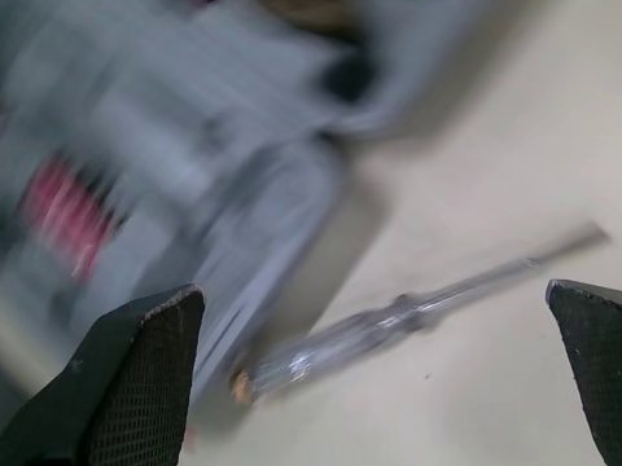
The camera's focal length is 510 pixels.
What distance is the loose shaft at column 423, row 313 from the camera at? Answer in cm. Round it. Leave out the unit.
16
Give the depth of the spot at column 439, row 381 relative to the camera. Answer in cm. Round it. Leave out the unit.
16
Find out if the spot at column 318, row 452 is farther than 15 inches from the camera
no
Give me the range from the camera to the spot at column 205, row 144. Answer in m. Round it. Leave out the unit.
0.18
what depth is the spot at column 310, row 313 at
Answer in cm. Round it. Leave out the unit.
17
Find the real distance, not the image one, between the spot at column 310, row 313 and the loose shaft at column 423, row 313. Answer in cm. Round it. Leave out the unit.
4
